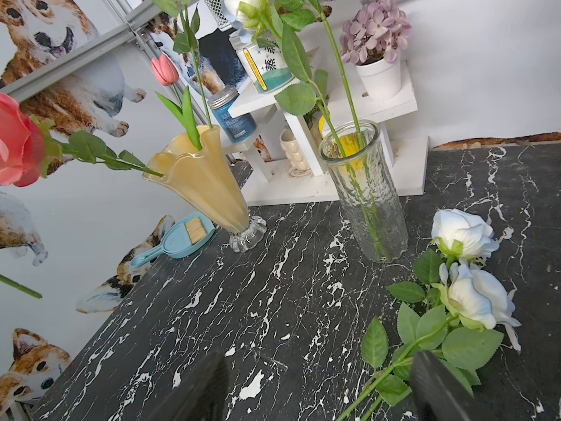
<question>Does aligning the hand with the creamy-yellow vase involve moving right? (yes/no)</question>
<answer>no</answer>
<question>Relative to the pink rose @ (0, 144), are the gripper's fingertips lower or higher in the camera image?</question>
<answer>lower</answer>
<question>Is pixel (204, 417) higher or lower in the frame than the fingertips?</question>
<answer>lower</answer>
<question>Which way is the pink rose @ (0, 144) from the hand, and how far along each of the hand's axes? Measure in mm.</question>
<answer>left: 291 / up: 25 / forward: 181</answer>
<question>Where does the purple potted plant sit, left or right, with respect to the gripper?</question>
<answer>right</answer>
